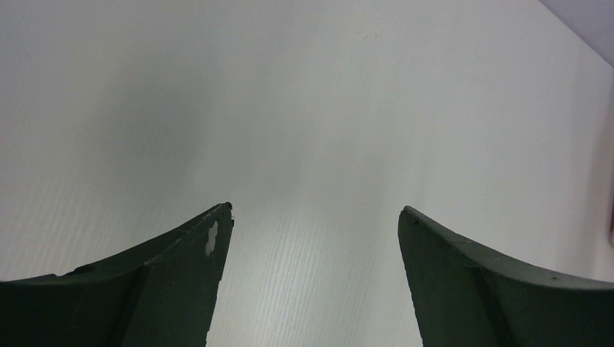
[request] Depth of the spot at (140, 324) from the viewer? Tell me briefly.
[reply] The spot at (140, 324) is at a depth of 2.9in.
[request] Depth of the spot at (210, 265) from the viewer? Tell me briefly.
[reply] The spot at (210, 265) is at a depth of 4.7in.
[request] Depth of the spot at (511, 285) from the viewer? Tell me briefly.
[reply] The spot at (511, 285) is at a depth of 2.5in.
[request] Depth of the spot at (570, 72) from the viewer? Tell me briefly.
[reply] The spot at (570, 72) is at a depth of 20.5in.
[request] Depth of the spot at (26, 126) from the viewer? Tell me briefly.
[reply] The spot at (26, 126) is at a depth of 8.6in.
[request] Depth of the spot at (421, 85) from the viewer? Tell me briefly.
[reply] The spot at (421, 85) is at a depth of 14.8in.
